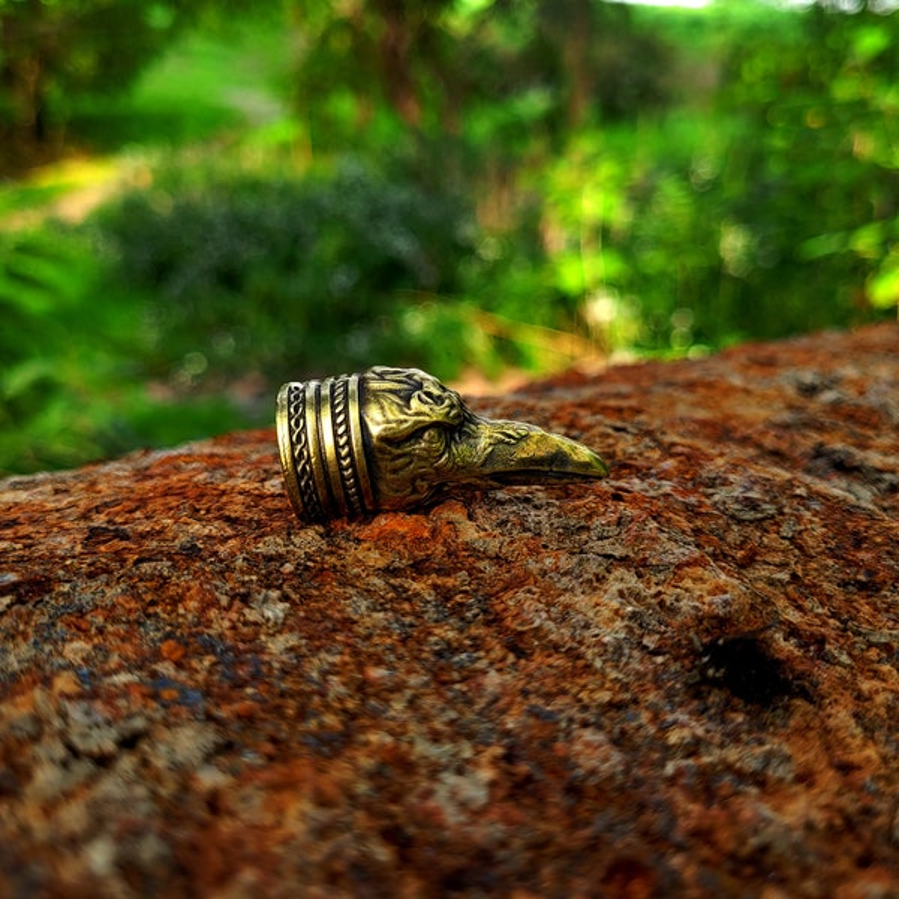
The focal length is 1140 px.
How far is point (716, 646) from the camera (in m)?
0.097
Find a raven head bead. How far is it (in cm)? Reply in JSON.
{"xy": [405, 444], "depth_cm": 10.9}
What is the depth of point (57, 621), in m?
0.098
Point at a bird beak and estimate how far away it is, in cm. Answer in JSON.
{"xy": [520, 456], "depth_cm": 11.2}
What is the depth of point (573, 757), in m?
0.089
